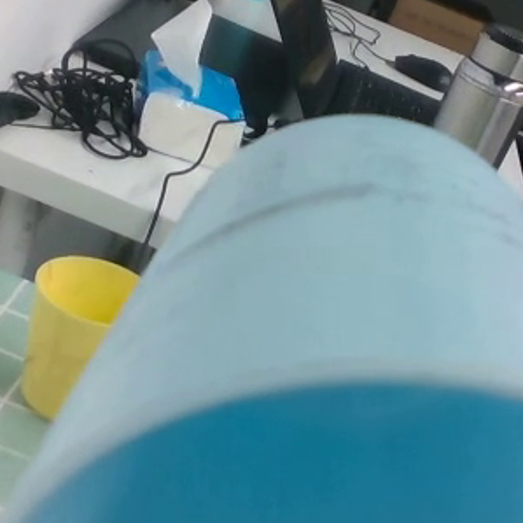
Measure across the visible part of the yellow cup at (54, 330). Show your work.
True size ≈ 9.1 cm
Edge pixels: (21, 385), (98, 260)
Apparent size = √((98 - 21)² + (385 - 260)²) = 147 px
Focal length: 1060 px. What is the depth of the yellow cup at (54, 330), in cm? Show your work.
Depth = focal length × true size / apparent size = 1060 × 9.1 / 147 = 65.6 cm
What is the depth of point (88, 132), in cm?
109.5
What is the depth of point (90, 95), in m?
1.158
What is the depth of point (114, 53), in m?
1.277
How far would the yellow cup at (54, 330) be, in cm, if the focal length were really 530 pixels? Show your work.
Depth = focal length × true size / apparent size = 530 × 9.1 / 147 = 32.8 cm
